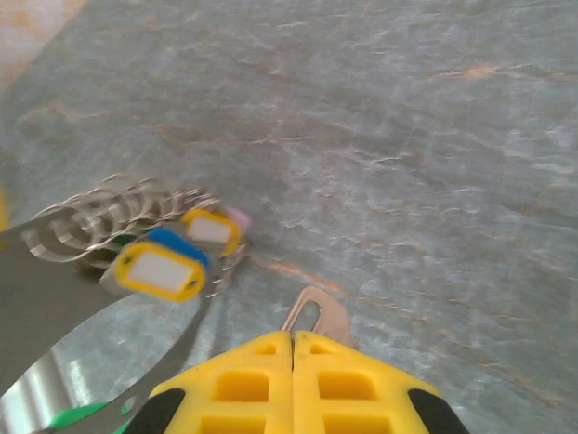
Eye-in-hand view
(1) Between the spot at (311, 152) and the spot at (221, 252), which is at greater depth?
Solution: the spot at (311, 152)
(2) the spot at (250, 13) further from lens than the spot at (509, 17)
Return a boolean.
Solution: true
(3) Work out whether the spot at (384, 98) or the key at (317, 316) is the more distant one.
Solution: the spot at (384, 98)
